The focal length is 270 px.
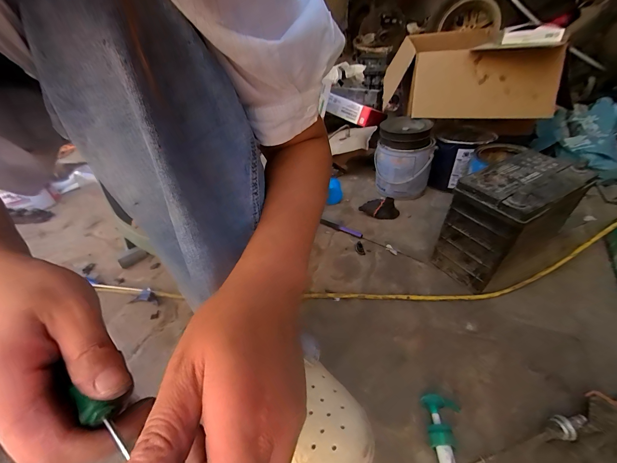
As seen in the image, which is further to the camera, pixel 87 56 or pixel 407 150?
pixel 407 150

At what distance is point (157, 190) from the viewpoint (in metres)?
0.202

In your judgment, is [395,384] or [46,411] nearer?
[46,411]

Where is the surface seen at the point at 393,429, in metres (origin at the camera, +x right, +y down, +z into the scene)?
(0.118, 0.276, 0.375)

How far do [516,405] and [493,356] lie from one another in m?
0.070

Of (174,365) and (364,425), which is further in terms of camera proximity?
(364,425)

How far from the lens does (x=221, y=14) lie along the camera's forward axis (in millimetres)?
155

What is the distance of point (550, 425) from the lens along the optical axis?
344mm

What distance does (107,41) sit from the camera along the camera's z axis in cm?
14.6

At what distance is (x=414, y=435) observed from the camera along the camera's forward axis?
36.4 centimetres

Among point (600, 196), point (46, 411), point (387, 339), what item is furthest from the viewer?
point (600, 196)

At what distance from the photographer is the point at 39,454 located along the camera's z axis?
11.7 centimetres

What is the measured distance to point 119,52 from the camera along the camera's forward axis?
0.481 feet

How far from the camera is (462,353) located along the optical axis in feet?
1.458

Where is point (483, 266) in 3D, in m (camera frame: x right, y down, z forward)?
(0.316, 0.063, 0.488)

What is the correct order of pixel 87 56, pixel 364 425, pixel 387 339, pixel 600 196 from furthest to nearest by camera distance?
pixel 600 196
pixel 387 339
pixel 364 425
pixel 87 56

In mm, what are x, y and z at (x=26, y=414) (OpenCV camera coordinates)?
(-126, 82, 121)

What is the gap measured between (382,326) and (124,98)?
19.65 inches

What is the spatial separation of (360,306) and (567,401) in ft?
1.037

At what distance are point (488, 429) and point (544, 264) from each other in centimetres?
36.7

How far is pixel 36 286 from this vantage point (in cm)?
15.5

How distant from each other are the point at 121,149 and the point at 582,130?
1.133 m
